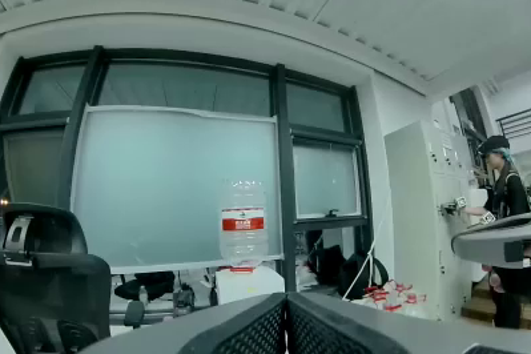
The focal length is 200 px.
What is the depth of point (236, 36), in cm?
130.7
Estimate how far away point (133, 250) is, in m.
1.180
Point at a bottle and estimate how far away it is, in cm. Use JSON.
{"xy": [242, 202], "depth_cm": 88.5}
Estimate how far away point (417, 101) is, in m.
2.190
